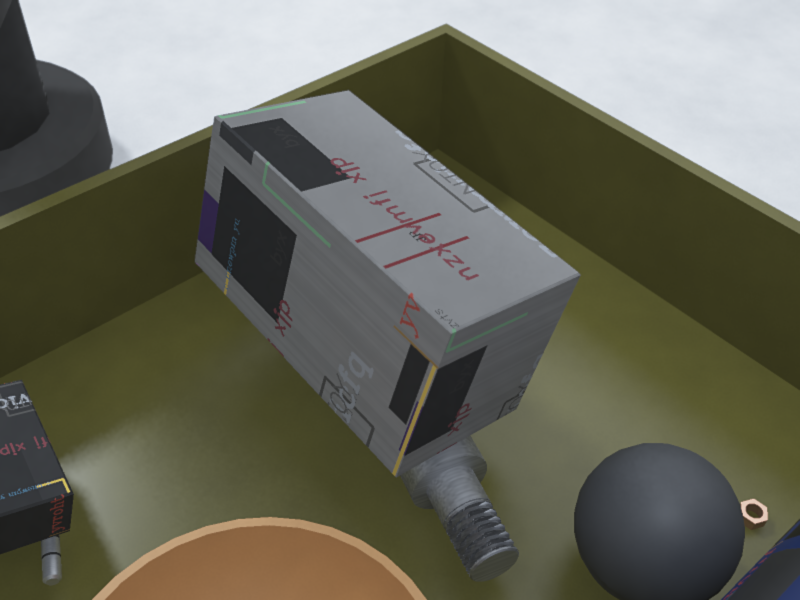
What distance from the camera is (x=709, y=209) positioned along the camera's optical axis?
38.6cm

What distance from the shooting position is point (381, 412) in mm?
309

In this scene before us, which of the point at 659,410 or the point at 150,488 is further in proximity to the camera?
the point at 659,410

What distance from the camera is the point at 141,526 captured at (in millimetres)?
341

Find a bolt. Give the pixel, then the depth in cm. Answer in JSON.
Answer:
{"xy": [463, 508], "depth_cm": 32.1}

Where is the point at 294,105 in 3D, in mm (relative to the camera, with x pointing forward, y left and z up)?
(350, 41, 75)

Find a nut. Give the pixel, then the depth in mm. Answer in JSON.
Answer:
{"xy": [755, 509], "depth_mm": 350}

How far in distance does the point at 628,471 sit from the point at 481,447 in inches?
3.19

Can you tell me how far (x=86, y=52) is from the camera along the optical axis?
0.58 metres

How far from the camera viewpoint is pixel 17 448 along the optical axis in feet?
1.04

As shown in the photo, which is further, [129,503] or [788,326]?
[788,326]

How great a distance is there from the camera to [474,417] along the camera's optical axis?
32.9 centimetres

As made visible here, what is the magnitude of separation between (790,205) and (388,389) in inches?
11.67

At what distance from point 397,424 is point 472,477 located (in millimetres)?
46

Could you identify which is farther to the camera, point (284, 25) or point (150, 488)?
point (284, 25)

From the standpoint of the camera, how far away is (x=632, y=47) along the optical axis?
1.978 feet

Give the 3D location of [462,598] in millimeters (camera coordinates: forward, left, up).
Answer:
(324, -22, -106)

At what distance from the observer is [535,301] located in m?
0.30

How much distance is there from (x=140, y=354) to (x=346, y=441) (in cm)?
10.3
